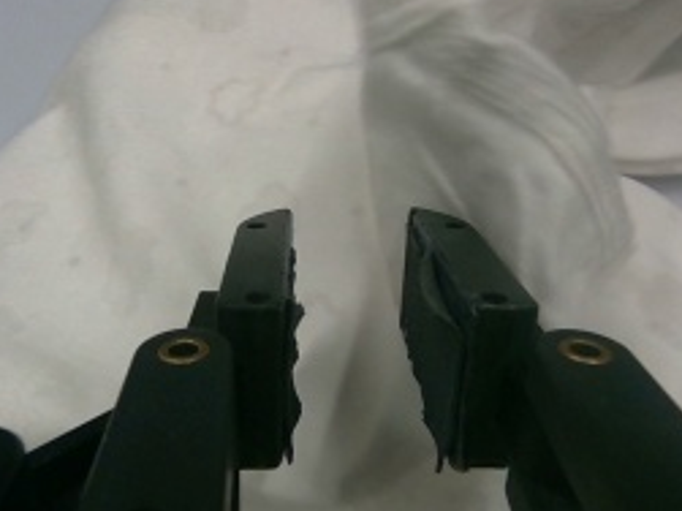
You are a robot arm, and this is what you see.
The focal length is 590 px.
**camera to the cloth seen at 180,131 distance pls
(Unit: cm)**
15.0 cm

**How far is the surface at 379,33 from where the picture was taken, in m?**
0.127 m

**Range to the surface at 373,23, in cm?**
12.8 cm

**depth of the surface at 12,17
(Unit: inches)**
8.6 in

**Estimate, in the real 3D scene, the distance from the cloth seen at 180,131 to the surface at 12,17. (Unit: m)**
0.123 m

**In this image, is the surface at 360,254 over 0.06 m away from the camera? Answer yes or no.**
yes

